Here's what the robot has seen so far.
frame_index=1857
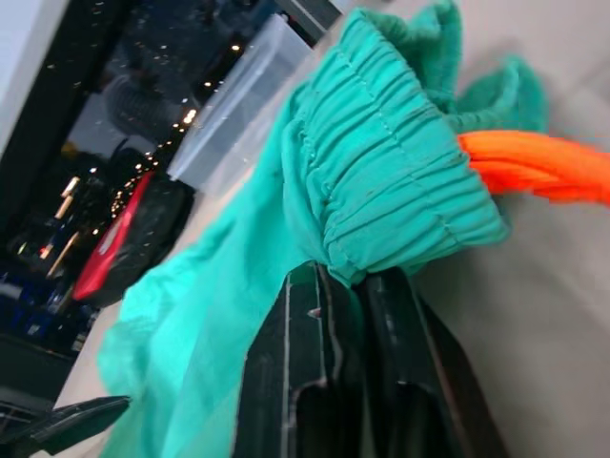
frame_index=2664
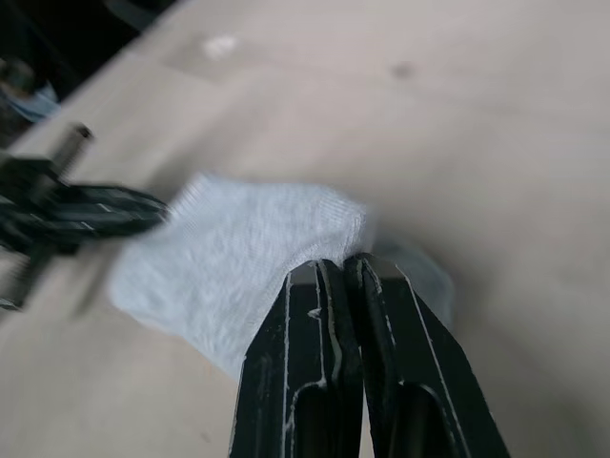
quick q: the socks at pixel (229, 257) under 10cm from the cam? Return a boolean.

False

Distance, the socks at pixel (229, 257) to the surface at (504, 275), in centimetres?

A straight line from the socks at pixel (229, 257) to the surface at (504, 275) would be 11.3cm long.

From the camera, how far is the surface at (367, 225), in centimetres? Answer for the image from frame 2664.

The estimated depth of the surface at (367, 225) from the camera is 10.5cm.

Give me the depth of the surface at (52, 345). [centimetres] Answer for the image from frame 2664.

The depth at the surface at (52, 345) is 22.0cm.

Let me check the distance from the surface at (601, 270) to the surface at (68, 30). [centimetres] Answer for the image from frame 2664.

The Euclidean distance from the surface at (601, 270) to the surface at (68, 30) measures 106.2cm.

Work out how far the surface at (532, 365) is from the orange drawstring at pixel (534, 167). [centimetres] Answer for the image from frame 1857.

Going straight from the surface at (532, 365) to the orange drawstring at pixel (534, 167) covers 4.9cm.

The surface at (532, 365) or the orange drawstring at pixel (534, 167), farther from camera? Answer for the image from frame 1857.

Comparing how far the surface at (532, 365) and the orange drawstring at pixel (534, 167) are from the camera, the farther is the surface at (532, 365).

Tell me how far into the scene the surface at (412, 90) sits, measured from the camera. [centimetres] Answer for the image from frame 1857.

From where the picture was taken, the surface at (412, 90) is about 7.3cm away.

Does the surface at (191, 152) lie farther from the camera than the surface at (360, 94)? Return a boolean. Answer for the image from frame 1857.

True

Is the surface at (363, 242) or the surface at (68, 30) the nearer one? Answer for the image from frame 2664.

In the depth comparison of the surface at (363, 242) and the surface at (68, 30), the closer one is the surface at (363, 242).

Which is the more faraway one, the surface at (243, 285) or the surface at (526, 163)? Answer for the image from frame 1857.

Checking the surface at (243, 285) against the surface at (526, 163), the farther from the camera turns out to be the surface at (243, 285).

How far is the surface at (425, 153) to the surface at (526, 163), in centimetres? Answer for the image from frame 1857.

The real-world distance between the surface at (425, 153) and the surface at (526, 163) is approximately 1.7cm.

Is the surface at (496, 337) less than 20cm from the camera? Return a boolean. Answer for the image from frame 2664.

True

